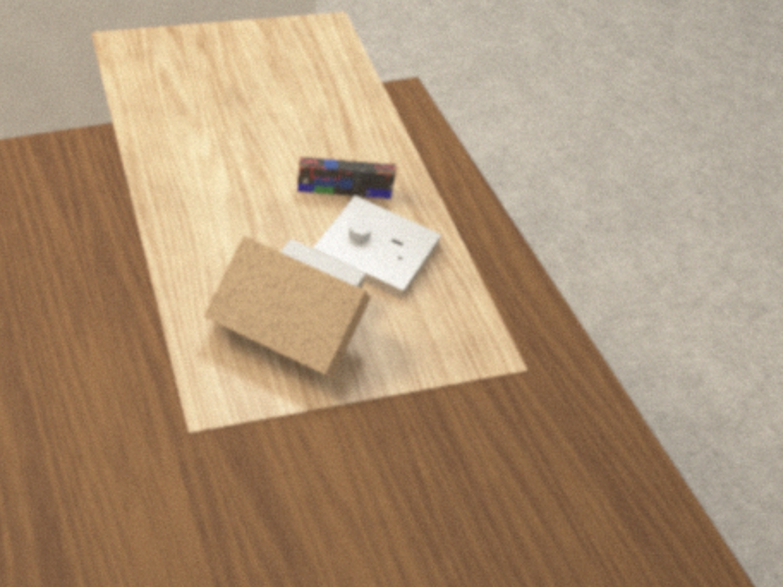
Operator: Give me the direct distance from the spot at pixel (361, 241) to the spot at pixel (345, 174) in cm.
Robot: 8.1 cm
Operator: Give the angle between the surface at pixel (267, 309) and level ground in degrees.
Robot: 35 deg
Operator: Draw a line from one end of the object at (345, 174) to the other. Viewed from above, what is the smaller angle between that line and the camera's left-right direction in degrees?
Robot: 2 deg
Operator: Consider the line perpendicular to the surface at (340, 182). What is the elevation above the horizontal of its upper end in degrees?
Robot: 0 deg
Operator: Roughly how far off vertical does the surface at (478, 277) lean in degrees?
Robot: 84 deg
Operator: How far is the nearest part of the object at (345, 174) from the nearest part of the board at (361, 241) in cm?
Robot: 1.2 cm
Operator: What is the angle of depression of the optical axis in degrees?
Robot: 48 deg
